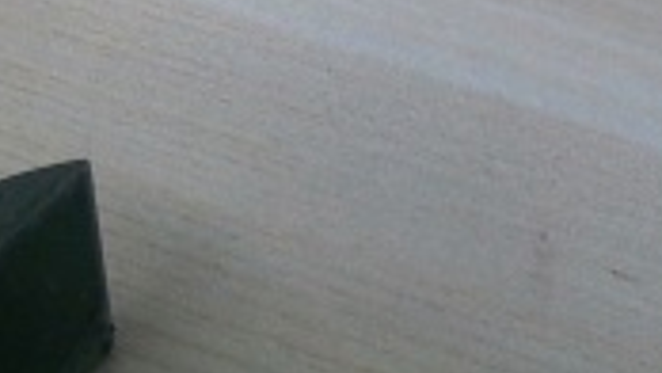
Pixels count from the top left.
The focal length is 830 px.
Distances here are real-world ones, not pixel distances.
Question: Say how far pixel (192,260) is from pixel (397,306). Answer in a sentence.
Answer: My estimate is 0.026 m.

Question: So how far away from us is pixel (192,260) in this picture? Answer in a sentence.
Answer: It's about 0.104 m away.

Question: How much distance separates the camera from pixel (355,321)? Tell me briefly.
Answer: About 0.099 m from the camera.

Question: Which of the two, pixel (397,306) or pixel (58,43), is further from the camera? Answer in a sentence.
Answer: It's pixel (58,43).

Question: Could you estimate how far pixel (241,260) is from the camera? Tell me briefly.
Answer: 0.104 m or so.

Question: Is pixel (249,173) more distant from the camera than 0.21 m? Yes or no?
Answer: no

